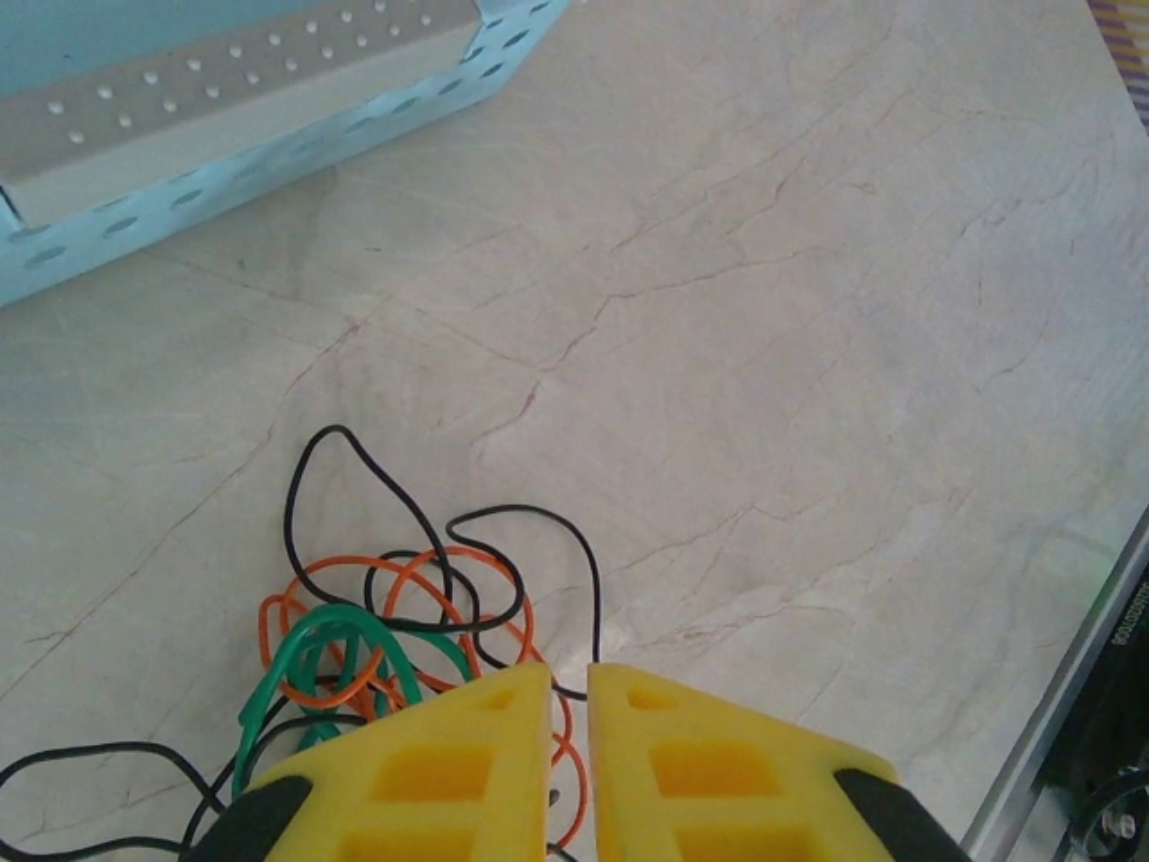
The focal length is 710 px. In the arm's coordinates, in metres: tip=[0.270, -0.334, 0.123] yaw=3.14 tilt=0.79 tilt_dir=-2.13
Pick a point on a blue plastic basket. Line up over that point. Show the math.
Blue plastic basket: pixel (78, 207)
Spot straight below the gripper: (406, 648)
Error right in the image ≈ -0.064 m
Error up in the image ≈ 0.068 m
Image right, in the arm's axes = (cos(yaw), sin(yaw)) = (cos(3.14), sin(3.14)) = (-1.000, 0.002)
Image up, in the arm's axes = (-sin(yaw), cos(yaw)) = (-0.002, -1.000)
Move = error right × image right + error up × image up = -0.064 × (-1.000, 0.002) + 0.068 × (-0.002, -1.000) = (0.064, -0.068) m
New position = tip + move = (0.270, -0.334) + (0.064, -0.068) = (0.334, -0.402) m
Length of the move = √(0.064² + (-0.068)²) = 0.093 m
Lined up already (within 0.02 m)? 0.093 ≥ 0.02, so no
